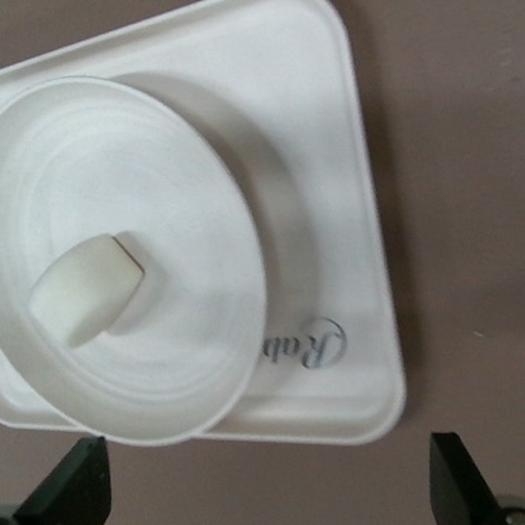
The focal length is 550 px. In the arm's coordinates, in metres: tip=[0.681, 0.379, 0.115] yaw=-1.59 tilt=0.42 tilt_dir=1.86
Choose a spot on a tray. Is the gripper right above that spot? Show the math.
Tray: pixel (331, 118)
Where the gripper would land: (372, 316)
Error right in the image ≈ -0.021 m
Error up in the image ≈ 0.095 m
Image right, in the arm's axes = (cos(yaw), sin(yaw)) = (cos(-1.59), sin(-1.59)) = (-0.019, -1.000)
Image up, in the arm's axes = (-sin(yaw), cos(yaw)) = (1.000, -0.019)
Move = error right · image right + error up · image up = -0.021 · (-0.019, -1.000) + 0.095 · (1.000, -0.019) = (0.095, 0.019) m
Goal = tip + move = (0.681, 0.379) + (0.095, 0.019) = (0.776, 0.398) m
Distance to move = √(0.095² + 0.019²) = 0.097 m
Lined up (within 0.02 m)? 0.097 ≥ 0.02, so no
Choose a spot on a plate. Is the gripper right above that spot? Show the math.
Plate: pixel (190, 187)
Where the gripper would land: (372, 316)
Error right in the image ≈ -0.096 m
Error up in the image ≈ 0.060 m
Image right, in the arm's axes = (cos(yaw), sin(yaw)) = (cos(-1.59), sin(-1.59)) = (-0.019, -1.000)
Image up, in the arm's axes = (-sin(yaw), cos(yaw)) = (1.000, -0.019)
Move = error right · image right + error up · image up = -0.096 · (-0.019, -1.000) + 0.060 · (1.000, -0.019) = (0.062, 0.095) m
Goal = tip + move = (0.681, 0.379) + (0.062, 0.095) = (0.743, 0.474) m
Distance to move = √(0.062² + 0.095²) = 0.113 m
Lined up (within 0.02 m)? 0.113 ≥ 0.02, so no
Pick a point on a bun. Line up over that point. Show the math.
Bun: pixel (89, 290)
Where the gripper would land: (372, 316)
Error right in the image ≈ -0.163 m
Error up in the image ≈ 0.000 m
Image right, in the arm's axes = (cos(yaw), sin(yaw)) = (cos(-1.59), sin(-1.59)) = (-0.019, -1.000)
Image up, in the arm's axes = (-sin(yaw), cos(yaw)) = (1.000, -0.019)
Move = error right · image right + error up · image up = -0.163 · (-0.019, -1.000) + 0.000 · (1.000, -0.019) = (0.003, 0.163) m
Goal = tip + move = (0.681, 0.379) + (0.003, 0.163) = (0.684, 0.542) m
Distance to move = √(0.003² + 0.163²) = 0.163 m
Lined up before moving (within 0.02 m)? 0.163 ≥ 0.02, so no
